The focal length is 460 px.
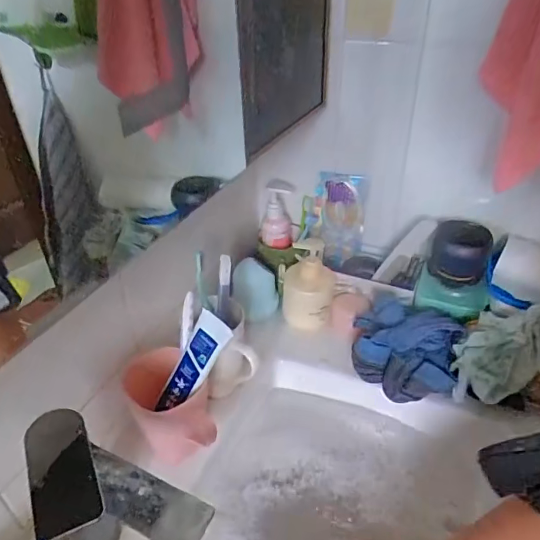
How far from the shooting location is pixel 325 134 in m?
0.91

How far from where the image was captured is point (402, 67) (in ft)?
2.35

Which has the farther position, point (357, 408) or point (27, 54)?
point (27, 54)

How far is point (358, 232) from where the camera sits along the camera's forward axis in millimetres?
751

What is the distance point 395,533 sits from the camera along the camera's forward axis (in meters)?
0.52

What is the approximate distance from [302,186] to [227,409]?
0.61m

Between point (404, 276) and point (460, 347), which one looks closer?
point (460, 347)

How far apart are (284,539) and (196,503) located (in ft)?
0.66

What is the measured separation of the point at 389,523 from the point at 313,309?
0.936 feet

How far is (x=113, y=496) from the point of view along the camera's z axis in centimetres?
36.3

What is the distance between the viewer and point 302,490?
55.5 cm

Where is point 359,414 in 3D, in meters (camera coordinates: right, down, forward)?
(0.122, 0.197, 0.630)

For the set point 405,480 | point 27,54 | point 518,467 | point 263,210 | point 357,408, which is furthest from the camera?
point 27,54

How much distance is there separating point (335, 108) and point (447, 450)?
57.8 cm

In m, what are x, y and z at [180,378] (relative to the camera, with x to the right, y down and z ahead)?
(-0.098, 0.119, 0.504)

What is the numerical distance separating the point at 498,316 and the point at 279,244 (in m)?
0.33

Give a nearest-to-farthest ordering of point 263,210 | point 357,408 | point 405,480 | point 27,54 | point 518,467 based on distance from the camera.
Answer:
1. point 518,467
2. point 405,480
3. point 357,408
4. point 263,210
5. point 27,54

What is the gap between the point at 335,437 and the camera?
0.61 metres

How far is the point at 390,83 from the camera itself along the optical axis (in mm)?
769

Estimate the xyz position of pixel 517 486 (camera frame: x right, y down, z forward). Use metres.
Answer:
(0.189, 0.165, 0.352)

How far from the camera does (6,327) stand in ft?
1.98

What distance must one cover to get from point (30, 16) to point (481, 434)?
85.5 cm

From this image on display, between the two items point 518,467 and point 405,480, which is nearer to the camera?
point 518,467
